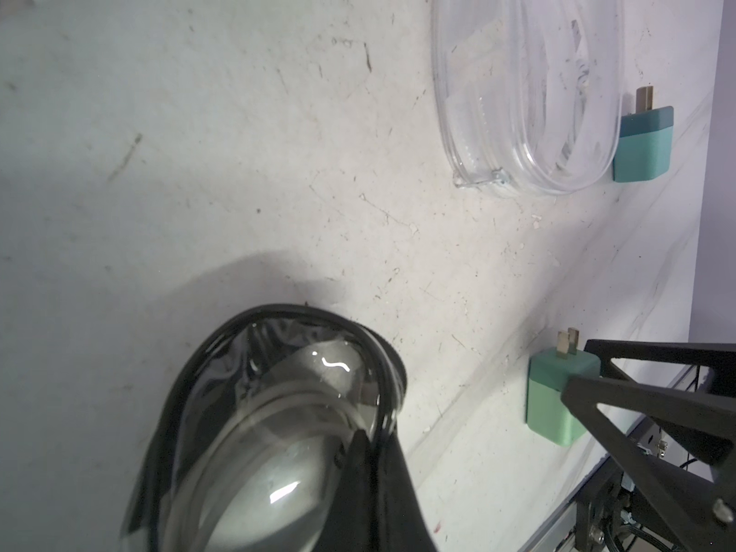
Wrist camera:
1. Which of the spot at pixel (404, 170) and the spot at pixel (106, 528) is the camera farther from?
the spot at pixel (404, 170)
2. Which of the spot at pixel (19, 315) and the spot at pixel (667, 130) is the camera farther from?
the spot at pixel (667, 130)
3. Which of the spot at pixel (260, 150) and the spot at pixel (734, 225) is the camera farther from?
the spot at pixel (734, 225)
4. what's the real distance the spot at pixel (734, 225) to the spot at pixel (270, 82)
65cm
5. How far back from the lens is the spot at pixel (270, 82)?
9cm
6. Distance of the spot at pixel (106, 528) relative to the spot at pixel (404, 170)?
14cm
